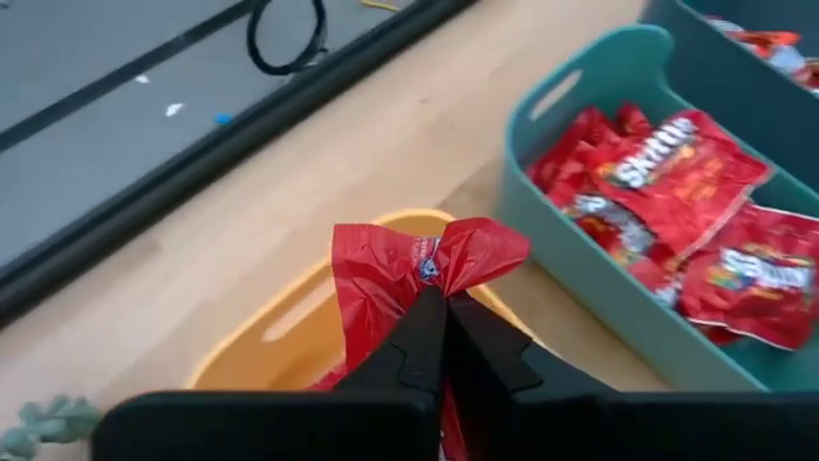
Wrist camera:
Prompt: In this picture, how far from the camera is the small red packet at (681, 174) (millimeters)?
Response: That's 219mm.

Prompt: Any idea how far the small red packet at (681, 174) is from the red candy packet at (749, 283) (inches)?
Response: It's about 2.5in.

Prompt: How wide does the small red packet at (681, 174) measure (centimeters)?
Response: Around 5.8cm across.

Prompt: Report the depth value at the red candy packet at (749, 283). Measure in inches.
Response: Depth: 8.2in.

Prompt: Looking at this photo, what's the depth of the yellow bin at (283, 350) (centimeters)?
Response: About 19.2cm from the camera.

